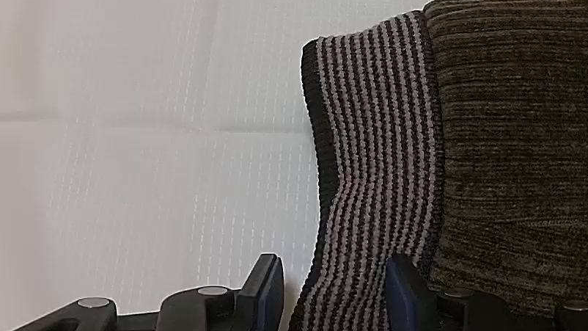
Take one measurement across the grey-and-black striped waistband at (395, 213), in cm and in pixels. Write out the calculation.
Physical span ≈ 3.8 cm
Edge pixels: (320, 210), (439, 216)
Span in the image = √((439 − 320)² + (216 − 210)²) = 119 px
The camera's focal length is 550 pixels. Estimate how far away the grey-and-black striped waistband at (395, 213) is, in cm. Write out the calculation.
Depth = focal length × physical span ÷ span in the image = 550 × 3.8 ÷ 119 = 17.6 cm
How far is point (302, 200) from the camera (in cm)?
21.5
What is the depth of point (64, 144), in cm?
23.2
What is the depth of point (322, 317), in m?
0.155
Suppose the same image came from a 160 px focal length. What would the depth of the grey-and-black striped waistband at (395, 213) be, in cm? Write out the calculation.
Depth = focal length × physical span ÷ span in the image = 160 × 3.8 ÷ 119 = 5.1 cm
